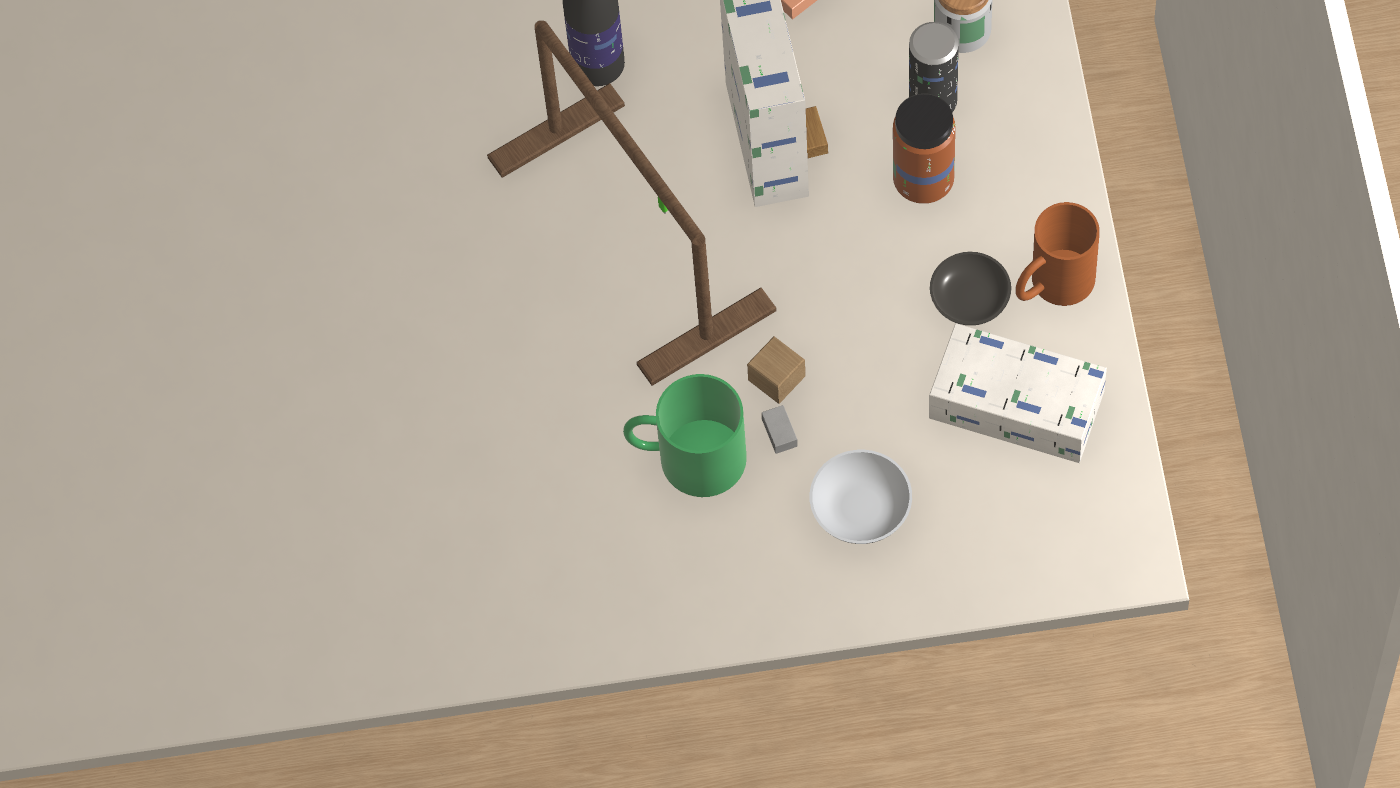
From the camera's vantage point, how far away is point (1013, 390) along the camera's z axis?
187.04 inches

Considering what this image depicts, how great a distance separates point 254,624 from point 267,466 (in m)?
0.182

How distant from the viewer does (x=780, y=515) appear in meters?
4.766

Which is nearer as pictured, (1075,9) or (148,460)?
(148,460)

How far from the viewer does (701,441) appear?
15.753 ft

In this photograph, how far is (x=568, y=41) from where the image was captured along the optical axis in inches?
194.63

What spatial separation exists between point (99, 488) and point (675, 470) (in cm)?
61.8

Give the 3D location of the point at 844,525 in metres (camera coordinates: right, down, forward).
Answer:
(0.152, 0.138, 4.753)

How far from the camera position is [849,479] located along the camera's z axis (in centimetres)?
477.4

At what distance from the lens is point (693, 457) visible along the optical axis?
468.8 cm

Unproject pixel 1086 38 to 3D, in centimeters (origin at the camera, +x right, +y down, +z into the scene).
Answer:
(51.3, -47.1, 598.9)

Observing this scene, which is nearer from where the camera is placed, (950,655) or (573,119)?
(573,119)

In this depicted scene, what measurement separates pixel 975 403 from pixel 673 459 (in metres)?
0.324

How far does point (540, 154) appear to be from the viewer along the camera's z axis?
4.957 meters

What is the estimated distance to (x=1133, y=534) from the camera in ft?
15.552

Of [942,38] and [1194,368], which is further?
[1194,368]

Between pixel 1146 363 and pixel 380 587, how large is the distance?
4.583 feet
